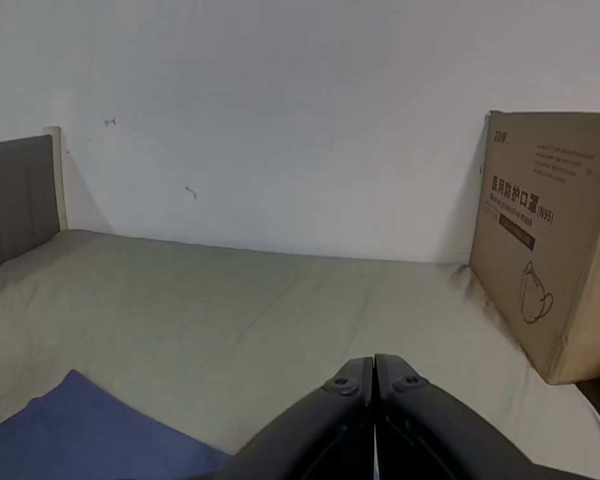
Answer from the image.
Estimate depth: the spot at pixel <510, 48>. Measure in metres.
0.845

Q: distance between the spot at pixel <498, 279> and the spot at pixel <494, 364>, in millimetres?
303

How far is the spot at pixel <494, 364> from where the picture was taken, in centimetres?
59.9

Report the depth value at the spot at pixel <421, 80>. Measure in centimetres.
93.9

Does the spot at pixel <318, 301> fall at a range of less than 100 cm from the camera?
yes

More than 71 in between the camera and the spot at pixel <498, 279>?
no

